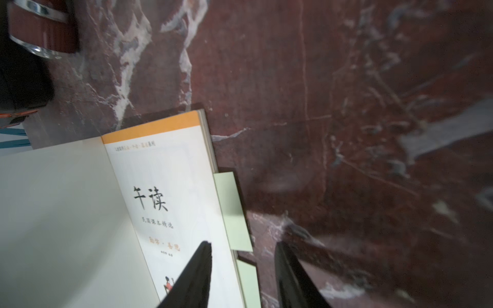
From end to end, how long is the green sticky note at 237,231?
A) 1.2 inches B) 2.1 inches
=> B
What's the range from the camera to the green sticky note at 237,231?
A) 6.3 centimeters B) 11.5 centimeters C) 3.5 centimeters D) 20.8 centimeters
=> B
